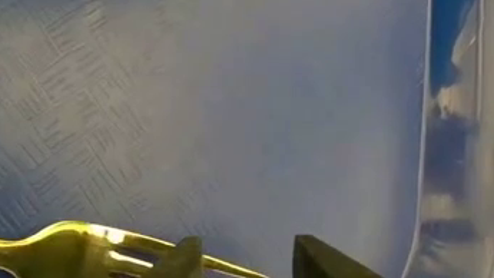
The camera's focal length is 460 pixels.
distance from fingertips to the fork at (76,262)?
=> About 39 mm from the fork at (76,262).
